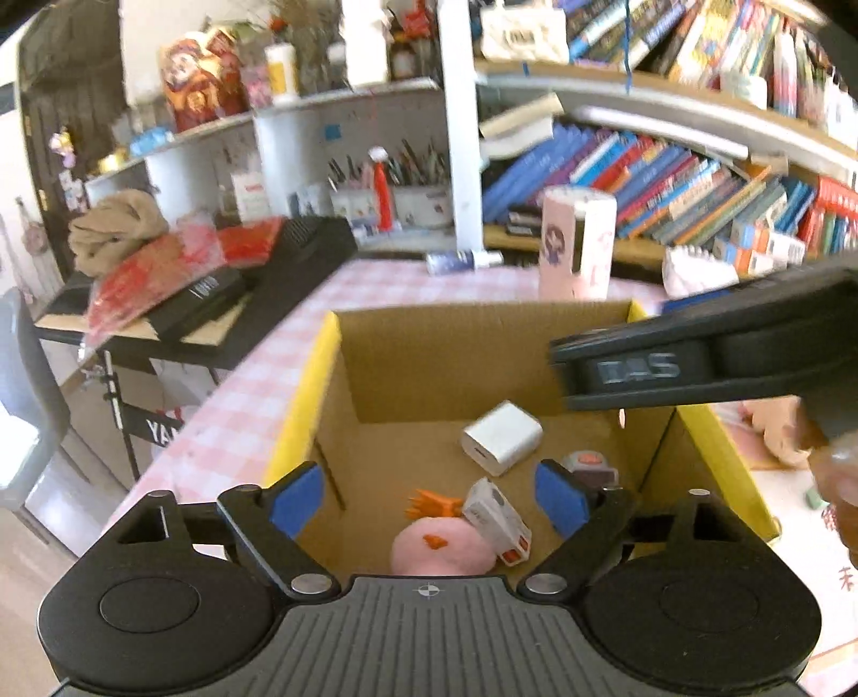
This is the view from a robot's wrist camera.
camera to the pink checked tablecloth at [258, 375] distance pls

approx. 42.9 cm

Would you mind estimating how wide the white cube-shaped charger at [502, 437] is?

approx. 5.9 cm

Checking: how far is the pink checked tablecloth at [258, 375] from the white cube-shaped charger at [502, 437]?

approx. 28.7 cm

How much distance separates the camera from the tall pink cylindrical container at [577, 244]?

approx. 37.3 cm

